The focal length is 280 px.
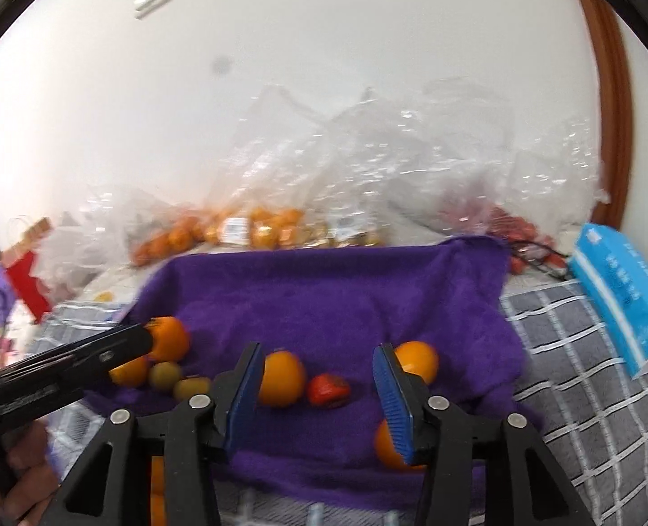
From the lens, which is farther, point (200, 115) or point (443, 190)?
point (200, 115)

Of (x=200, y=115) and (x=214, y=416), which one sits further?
(x=200, y=115)

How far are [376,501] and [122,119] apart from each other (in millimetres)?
667

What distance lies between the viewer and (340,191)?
320 mm

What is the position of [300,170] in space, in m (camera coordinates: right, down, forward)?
(-0.031, -0.124, 0.357)

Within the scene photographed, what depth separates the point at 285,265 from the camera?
0.284 m

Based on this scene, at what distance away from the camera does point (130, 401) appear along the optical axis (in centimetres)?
17.1

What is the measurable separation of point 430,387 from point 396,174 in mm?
205

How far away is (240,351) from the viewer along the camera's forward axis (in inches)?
8.46

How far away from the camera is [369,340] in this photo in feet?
0.683

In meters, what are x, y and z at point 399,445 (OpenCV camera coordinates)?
(0.023, 0.054, 0.068)

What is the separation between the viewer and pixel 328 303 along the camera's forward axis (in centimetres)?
25.2

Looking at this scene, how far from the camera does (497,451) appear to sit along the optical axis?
0.178 ft

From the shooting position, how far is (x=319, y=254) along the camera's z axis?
10.84 inches

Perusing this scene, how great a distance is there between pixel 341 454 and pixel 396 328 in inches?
4.22

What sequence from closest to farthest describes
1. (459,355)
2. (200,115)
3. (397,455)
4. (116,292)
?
(397,455)
(459,355)
(116,292)
(200,115)

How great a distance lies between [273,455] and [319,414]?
0.134ft
